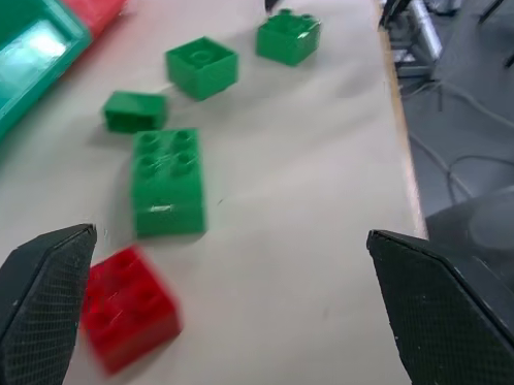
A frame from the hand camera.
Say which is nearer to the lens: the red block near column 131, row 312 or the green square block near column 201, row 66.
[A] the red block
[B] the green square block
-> A
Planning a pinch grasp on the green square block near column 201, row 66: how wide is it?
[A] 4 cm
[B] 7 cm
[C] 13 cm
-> A
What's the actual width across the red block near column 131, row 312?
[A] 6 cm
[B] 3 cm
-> B
